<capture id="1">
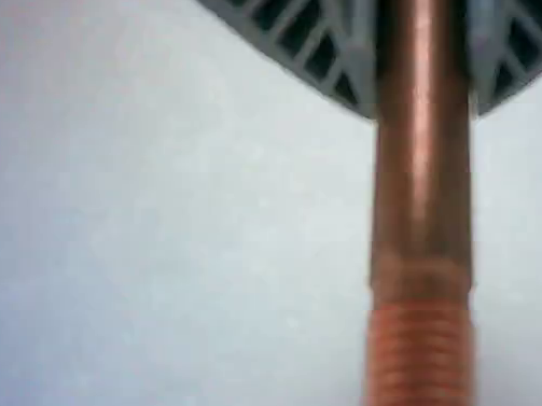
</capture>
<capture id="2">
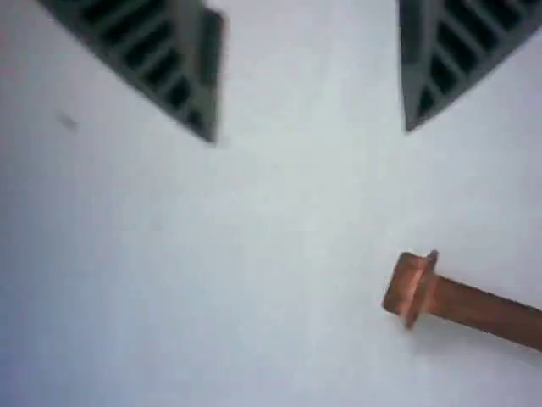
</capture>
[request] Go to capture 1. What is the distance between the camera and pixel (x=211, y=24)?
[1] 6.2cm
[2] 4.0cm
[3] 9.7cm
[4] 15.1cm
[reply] [4]
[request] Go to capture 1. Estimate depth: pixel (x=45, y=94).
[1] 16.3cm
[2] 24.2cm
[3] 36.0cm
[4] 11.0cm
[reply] [1]
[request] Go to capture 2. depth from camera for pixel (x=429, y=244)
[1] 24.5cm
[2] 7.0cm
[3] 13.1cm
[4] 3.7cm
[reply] [1]
